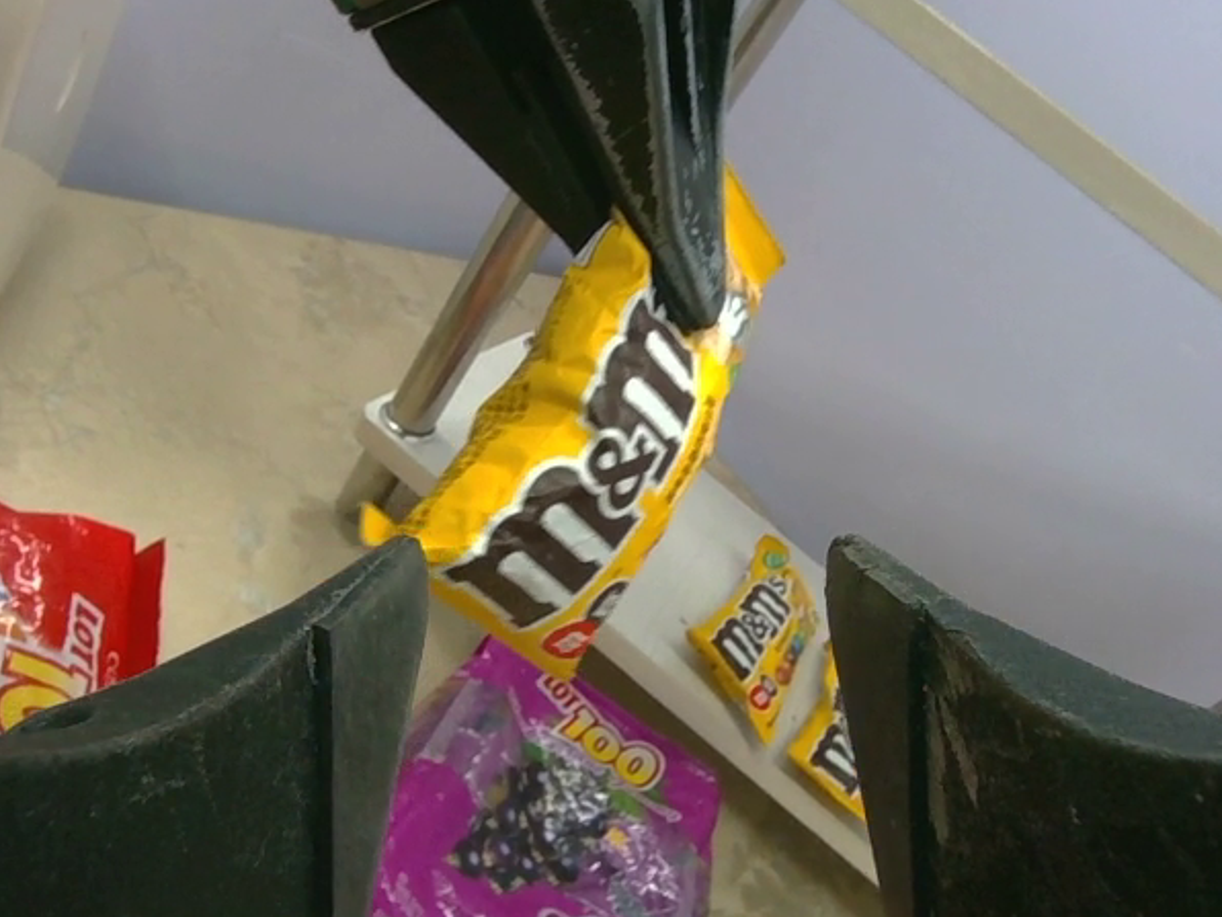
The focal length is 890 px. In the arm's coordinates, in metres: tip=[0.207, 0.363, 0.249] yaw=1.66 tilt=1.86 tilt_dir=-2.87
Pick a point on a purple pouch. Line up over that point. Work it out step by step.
Purple pouch: pixel (556, 805)
Spot straight below the gripper: (565, 630)
Gap right in the picture: about 0.087 m
Gap up in the picture: about 0.109 m (measured parallel to the ground, though from here the point appears below the landing spot)
Picture right, in the arm's axes = (cos(yaw), sin(yaw)) = (cos(1.66), sin(1.66)) = (-0.089, 0.996)
Picture up, in the arm's axes = (-sin(yaw), cos(yaw)) = (-0.996, -0.089)
Move = gap right * picture right + gap up * picture up = 0.087 * (-0.089, 0.996) + 0.109 * (-0.996, -0.089) = (-0.116, 0.077) m
Goal = tip + move = (0.207, 0.363) + (-0.116, 0.077) = (0.091, 0.440) m
Distance to move = sqrt((-0.116)^2 + 0.077^2) = 0.139 m
Lined up before moving (within 0.02 m)? 0.139 >= 0.02, so no
